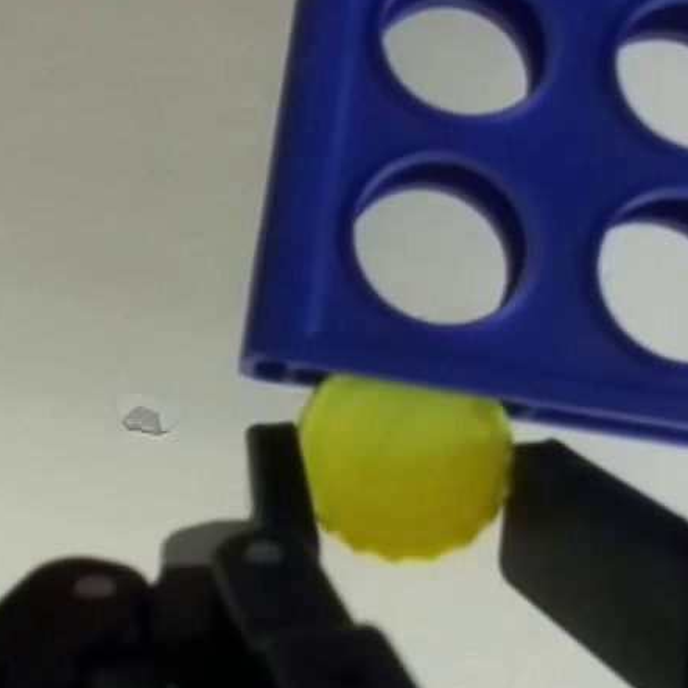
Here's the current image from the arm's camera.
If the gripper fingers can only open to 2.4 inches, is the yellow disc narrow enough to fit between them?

Yes.

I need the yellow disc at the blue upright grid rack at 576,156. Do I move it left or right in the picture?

Right.

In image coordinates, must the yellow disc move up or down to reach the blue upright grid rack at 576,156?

Up.

